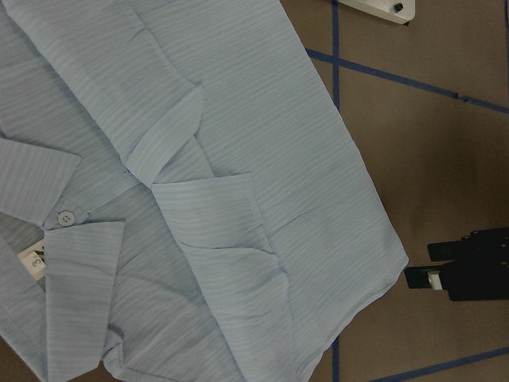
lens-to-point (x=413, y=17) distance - 49.8 cm.
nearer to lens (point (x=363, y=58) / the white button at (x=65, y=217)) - The white button at (x=65, y=217).
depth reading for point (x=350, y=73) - 45.6 cm.
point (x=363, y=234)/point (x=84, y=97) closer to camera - Point (x=84, y=97).
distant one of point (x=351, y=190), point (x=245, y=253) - Point (x=351, y=190).
